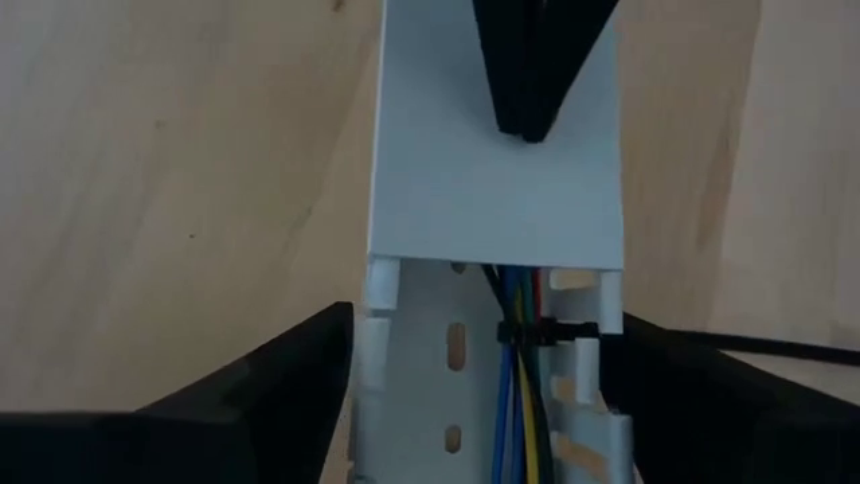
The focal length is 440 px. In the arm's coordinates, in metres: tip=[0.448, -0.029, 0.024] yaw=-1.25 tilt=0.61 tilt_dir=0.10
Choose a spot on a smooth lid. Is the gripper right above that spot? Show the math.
Smooth lid: pixel (458, 175)
Where the gripper would land: (473, 322)
Gap right in the image ≈ -0.010 m
Gap up in the image ≈ 0.023 m
Image right, in the arm's axes = (cos(yaw), sin(yaw)) = (cos(-1.25), sin(-1.25)) = (0.315, -0.949)
Image up, in the arm's axes = (-sin(yaw), cos(yaw)) = (0.949, 0.315)
Move = gap right × image right + gap up × image up = -0.010 × (0.315, -0.949) + 0.023 × (0.949, 0.315) = (0.019, 0.017) m
Goal = tip + move = (0.448, -0.029) + (0.019, 0.017) = (0.467, -0.012) m
Length of the move = √(0.019² + 0.017²) = 0.025 m
Lined up (within 0.02 m)? 0.025 ≥ 0.02, so no
